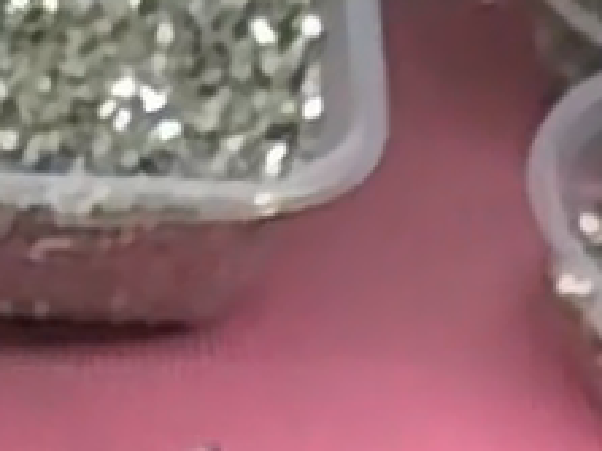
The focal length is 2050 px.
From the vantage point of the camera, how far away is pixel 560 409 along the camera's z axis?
0.561 metres

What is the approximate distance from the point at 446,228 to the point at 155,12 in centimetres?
10.6

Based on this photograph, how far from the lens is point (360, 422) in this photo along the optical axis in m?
0.549

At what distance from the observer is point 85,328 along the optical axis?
565 mm

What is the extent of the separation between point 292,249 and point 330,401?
0.054m

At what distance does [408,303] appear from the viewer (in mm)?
578

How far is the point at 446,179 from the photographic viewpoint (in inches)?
24.16

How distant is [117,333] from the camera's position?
0.565 meters

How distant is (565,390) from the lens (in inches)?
22.20

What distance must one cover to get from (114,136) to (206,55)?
0.234 feet

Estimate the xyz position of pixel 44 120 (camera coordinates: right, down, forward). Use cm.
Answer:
(-6.6, -2.7, 52.8)

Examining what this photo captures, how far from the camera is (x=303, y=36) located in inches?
22.97

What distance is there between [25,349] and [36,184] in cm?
6.3

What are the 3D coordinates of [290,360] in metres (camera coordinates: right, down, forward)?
(-0.003, 0.037, 0.563)

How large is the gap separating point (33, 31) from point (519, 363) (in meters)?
0.168

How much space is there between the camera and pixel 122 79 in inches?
22.12

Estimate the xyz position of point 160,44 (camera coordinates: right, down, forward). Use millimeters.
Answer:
(-41, -52, 595)
